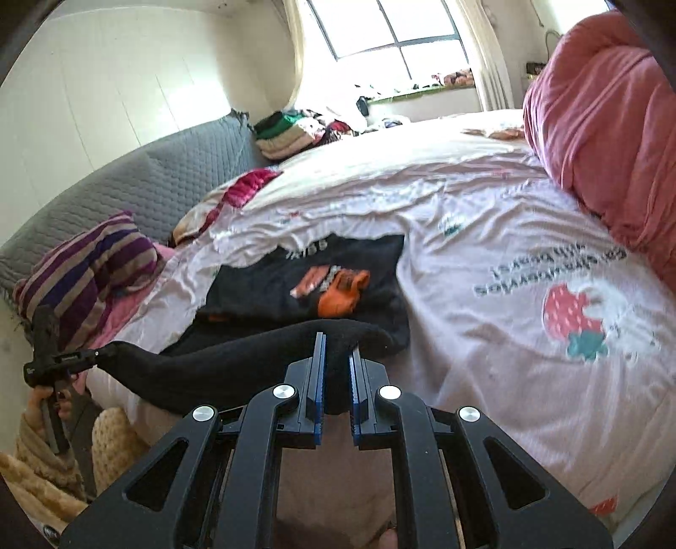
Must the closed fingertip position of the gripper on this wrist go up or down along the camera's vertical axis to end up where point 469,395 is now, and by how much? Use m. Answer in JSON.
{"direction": "down", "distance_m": 0.058}

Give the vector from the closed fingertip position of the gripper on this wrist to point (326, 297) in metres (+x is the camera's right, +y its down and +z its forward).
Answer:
(-0.014, -0.008, 0.227)

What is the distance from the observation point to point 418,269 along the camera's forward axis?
35.6 cm

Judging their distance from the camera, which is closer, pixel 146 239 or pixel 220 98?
pixel 146 239

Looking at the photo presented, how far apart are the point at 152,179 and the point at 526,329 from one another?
155.0 centimetres

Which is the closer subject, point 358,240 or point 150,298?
point 358,240

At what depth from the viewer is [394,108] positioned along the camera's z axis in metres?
2.363

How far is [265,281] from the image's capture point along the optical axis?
477 mm

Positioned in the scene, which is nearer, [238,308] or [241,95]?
[238,308]

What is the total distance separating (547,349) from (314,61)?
294.0cm

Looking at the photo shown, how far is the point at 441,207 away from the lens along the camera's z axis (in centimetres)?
47.3

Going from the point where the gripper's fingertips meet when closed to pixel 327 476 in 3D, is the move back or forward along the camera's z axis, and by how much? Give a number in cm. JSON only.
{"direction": "forward", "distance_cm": 5.1}

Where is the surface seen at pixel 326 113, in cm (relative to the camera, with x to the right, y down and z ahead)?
(-8.9, -152.6, 207.6)

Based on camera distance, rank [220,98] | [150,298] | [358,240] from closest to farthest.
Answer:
1. [358,240]
2. [150,298]
3. [220,98]

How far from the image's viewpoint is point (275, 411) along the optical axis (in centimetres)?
6.6

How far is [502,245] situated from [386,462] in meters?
0.326

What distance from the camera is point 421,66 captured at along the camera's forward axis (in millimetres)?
2381

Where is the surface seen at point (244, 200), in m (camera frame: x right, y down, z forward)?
(-0.428, -0.360, 1.131)

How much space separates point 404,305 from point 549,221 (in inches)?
11.74

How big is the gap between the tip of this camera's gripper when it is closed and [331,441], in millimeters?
141

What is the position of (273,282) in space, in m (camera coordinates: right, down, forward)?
(-0.114, 0.010, 0.461)

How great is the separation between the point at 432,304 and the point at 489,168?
1.602 feet

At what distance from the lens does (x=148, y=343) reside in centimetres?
47.9

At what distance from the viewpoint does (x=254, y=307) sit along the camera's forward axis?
404 millimetres

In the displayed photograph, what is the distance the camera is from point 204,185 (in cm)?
136.7

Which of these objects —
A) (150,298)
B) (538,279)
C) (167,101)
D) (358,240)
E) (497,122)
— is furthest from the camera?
(167,101)

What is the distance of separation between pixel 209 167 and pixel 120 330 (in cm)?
118.8
